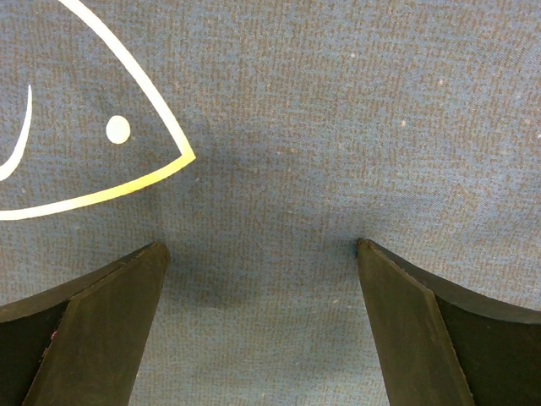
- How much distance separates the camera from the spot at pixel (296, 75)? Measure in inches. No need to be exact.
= 5
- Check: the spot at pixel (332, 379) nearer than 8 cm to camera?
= nope
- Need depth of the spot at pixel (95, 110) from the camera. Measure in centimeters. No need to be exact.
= 13
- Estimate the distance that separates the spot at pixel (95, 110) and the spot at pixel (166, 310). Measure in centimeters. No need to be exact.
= 9
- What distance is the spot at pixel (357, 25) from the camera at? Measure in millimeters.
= 122
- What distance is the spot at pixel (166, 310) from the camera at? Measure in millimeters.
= 154
